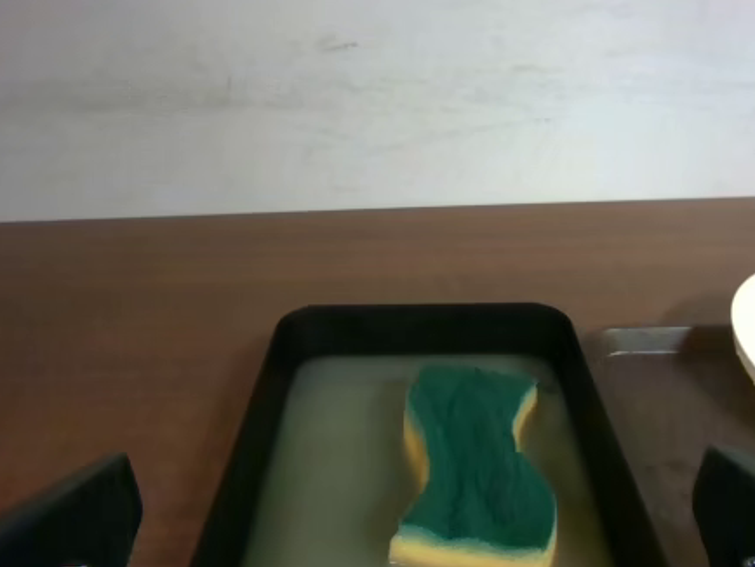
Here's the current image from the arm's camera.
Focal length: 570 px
Between the brown tray at pixel 684,400 and the green-and-yellow sponge at pixel 475,533, the end-of-arm tool is nearest to the green-and-yellow sponge.
The TCP must translate sideways to align with the narrow dark tray at pixel 421,329, by 0.1 cm to the right.
The gripper's remaining advance to be level with the narrow dark tray at pixel 421,329 is 25.7 cm.
